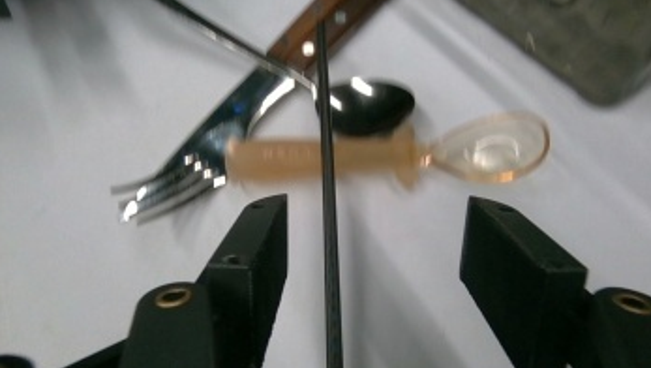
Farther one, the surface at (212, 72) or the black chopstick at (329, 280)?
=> The surface at (212, 72).
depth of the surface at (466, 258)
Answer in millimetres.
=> Depth: 101 millimetres.
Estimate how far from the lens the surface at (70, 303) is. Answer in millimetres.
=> That's 167 millimetres.
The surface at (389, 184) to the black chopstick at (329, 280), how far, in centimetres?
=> Roughly 4.8 centimetres.
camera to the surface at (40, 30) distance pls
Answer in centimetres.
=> Roughly 27.1 centimetres from the viewpoint.
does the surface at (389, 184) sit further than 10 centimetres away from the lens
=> Yes.
